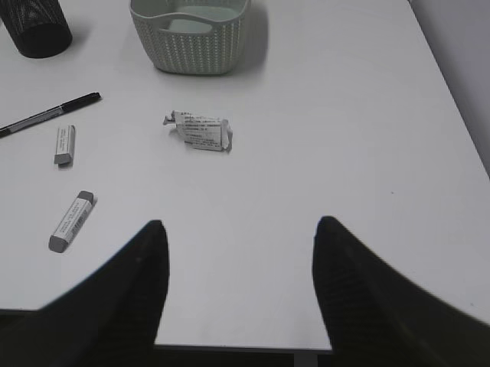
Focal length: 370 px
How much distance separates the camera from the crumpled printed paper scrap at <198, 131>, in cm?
42.6 centimeters.
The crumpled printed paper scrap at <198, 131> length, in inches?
2.6 inches.
